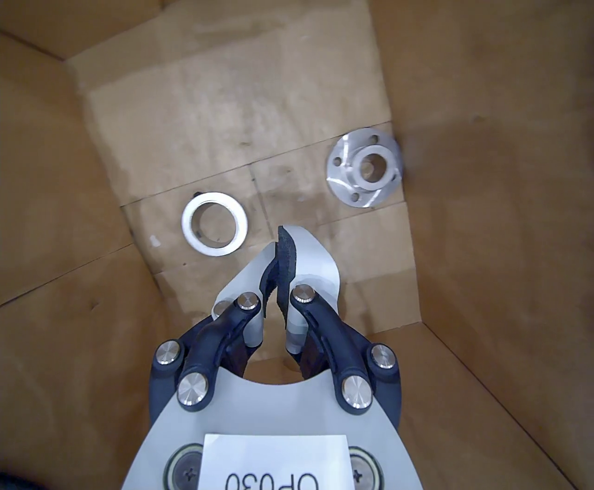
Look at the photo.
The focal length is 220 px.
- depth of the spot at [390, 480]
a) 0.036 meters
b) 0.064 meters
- b
